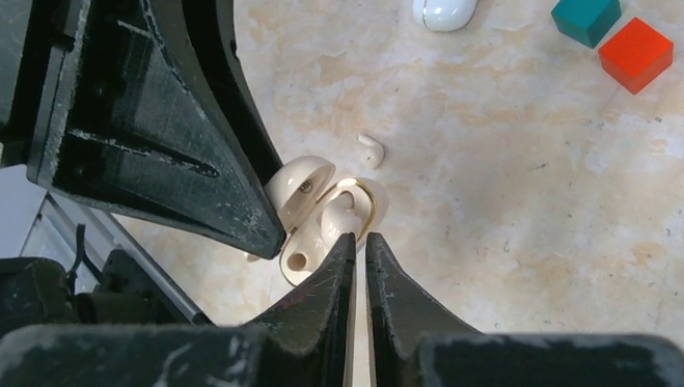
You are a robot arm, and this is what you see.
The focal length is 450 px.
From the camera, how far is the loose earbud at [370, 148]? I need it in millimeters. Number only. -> 329
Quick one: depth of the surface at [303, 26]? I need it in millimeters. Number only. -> 404
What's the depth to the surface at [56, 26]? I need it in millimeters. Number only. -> 145
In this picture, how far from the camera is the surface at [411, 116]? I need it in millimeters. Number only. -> 321
